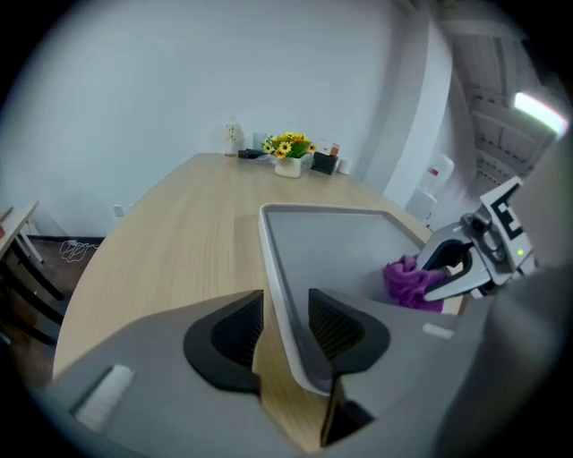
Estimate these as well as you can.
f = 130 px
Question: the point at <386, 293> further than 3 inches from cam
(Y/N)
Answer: Y.

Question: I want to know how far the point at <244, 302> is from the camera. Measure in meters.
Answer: 0.078 meters.

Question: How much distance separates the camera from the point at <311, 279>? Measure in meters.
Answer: 0.154 meters.

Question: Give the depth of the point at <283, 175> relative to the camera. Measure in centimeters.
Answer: 50.4 centimeters.

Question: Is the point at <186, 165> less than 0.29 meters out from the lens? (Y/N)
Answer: N.

